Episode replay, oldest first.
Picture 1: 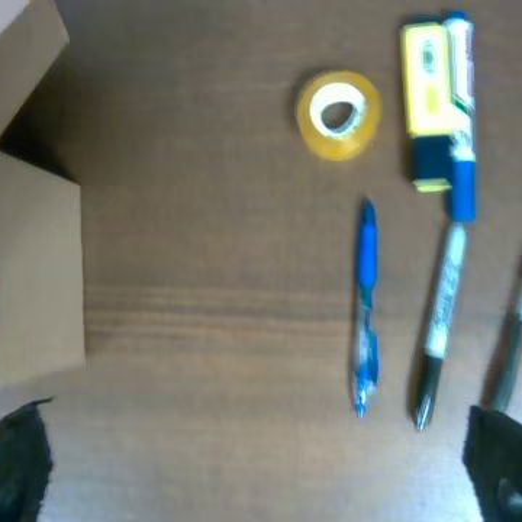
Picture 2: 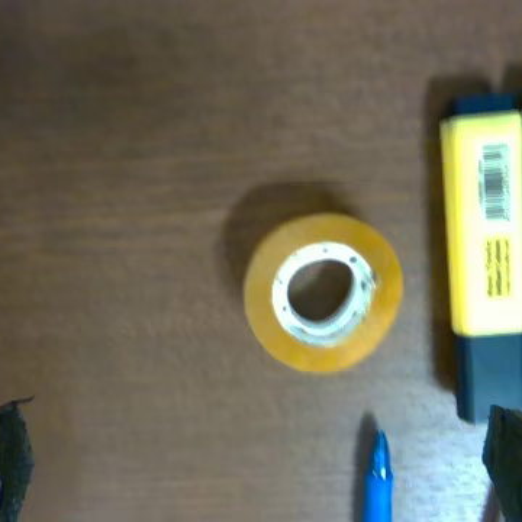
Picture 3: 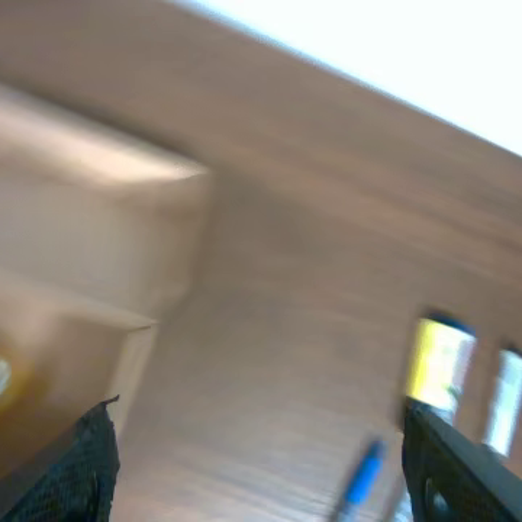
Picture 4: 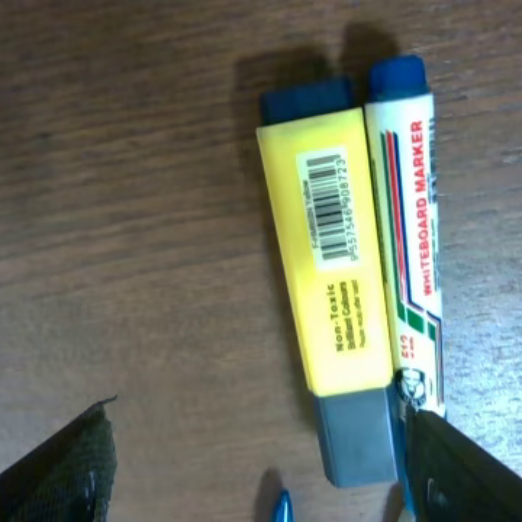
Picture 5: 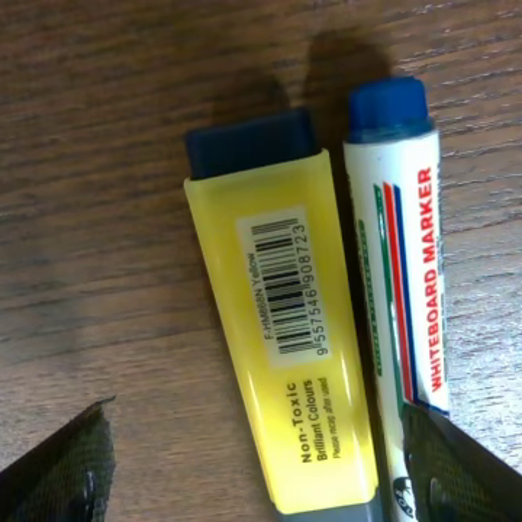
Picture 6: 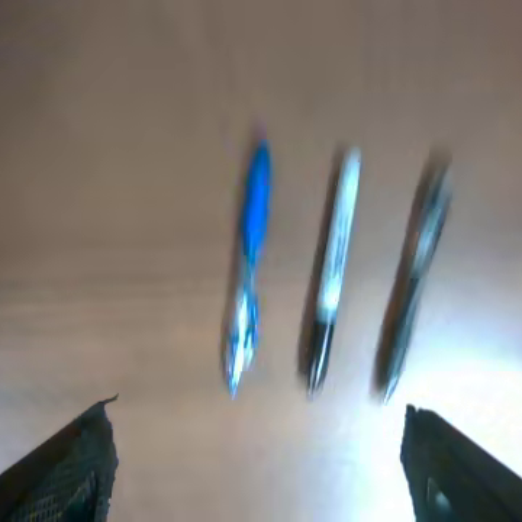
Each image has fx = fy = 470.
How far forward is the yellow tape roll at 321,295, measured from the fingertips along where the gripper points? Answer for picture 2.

about 89 millimetres

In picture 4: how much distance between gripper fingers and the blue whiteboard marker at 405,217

about 61 millimetres

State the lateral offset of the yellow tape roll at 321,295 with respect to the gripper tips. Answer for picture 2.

right 22 millimetres

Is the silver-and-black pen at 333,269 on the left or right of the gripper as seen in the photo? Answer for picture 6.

right

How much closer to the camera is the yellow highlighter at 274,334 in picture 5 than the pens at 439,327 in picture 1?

217 millimetres

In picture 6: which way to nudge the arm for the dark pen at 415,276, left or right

right

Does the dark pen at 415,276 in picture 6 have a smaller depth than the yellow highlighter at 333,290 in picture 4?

no

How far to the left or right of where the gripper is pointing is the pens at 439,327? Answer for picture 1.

right 114 millimetres

